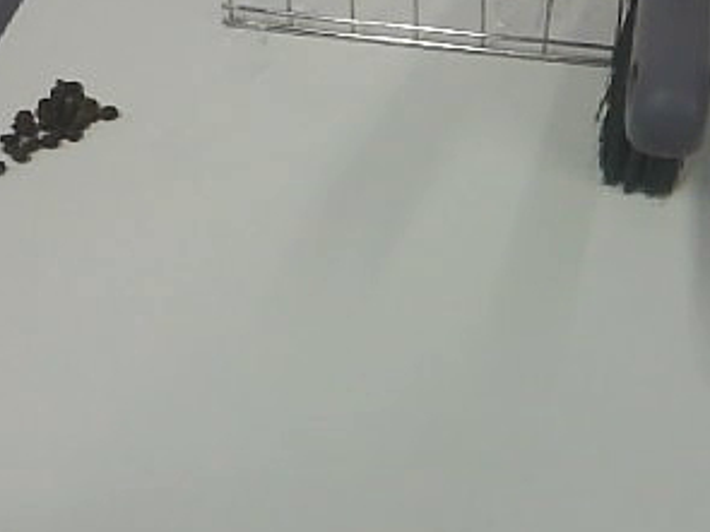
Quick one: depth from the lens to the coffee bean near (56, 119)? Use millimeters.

Approx. 620 millimetres

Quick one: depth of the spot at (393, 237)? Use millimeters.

Approx. 545 millimetres

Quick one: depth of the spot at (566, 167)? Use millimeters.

Approx. 577 millimetres

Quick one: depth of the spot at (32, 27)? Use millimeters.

Approx. 689 millimetres

